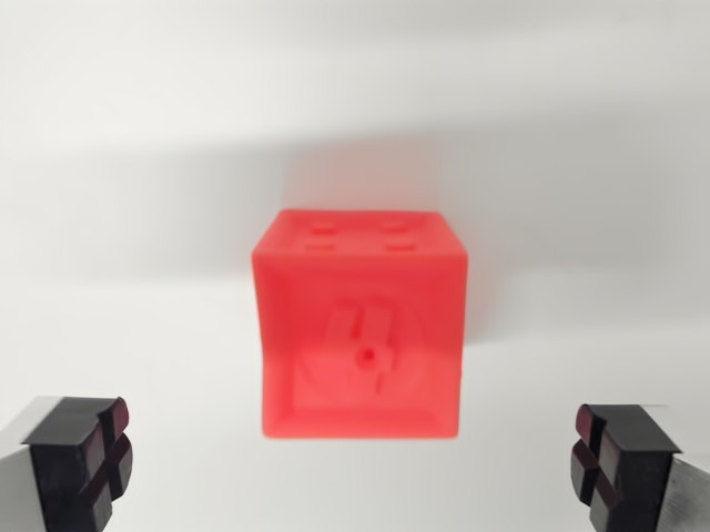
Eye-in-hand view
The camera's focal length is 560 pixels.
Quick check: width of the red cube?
From the image, the width of the red cube is estimated at 0.051 metres.
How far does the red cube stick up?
As it sits, the red cube is 0.055 metres tall.
